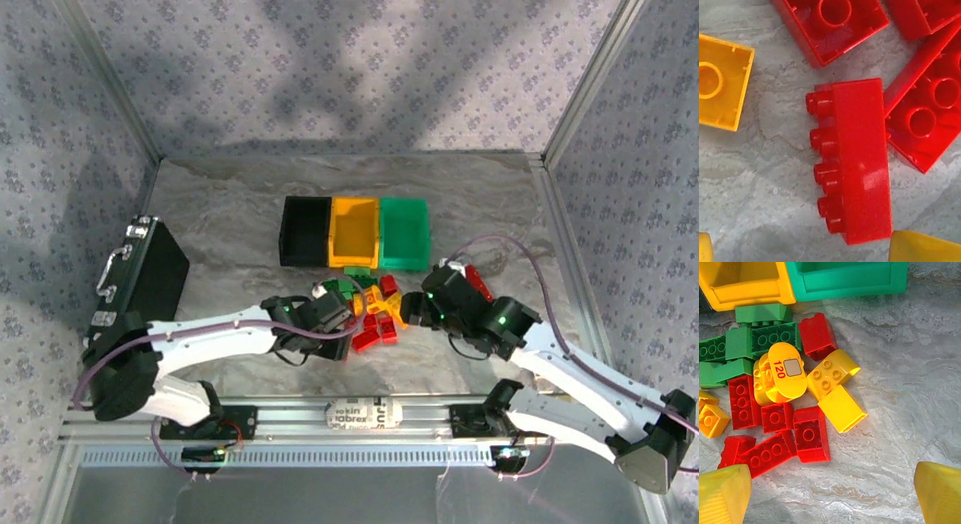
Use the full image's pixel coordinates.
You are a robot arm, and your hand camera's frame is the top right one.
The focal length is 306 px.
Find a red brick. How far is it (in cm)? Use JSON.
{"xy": [851, 161], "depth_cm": 11.4}
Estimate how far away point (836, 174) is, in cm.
12.0
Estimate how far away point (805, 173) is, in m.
0.145
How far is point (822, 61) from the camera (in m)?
0.115
